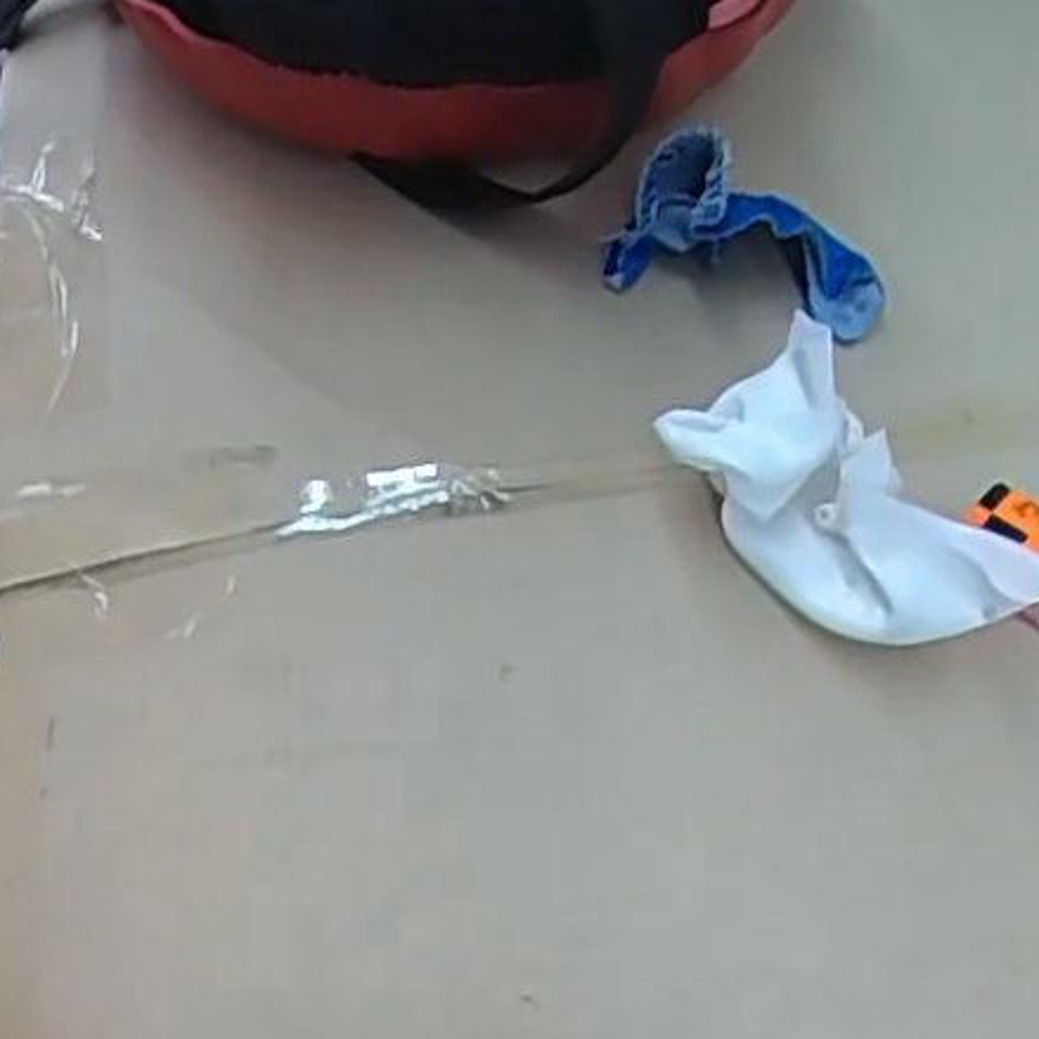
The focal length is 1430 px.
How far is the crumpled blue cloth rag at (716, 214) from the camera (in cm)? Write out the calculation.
Endpoints: (607, 240), (884, 305)
True size ≈ 7.3 cm
Size in pixels = √((884 − 607)² + (305 − 240)²) = 285 px
Depth = focal length × true size / size in pixels = 1430 × 7.3 / 285 = 36.6 cm
